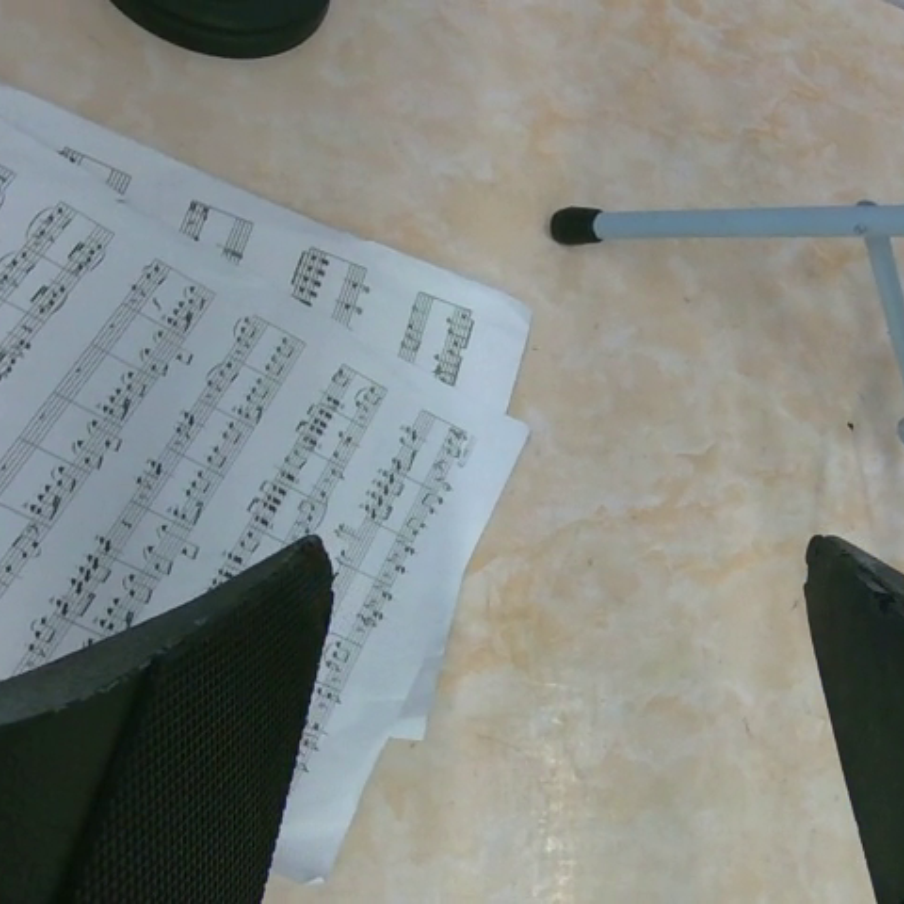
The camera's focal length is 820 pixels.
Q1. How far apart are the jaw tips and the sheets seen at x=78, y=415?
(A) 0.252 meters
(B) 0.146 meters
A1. A

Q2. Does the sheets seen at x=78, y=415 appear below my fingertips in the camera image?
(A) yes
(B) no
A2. B

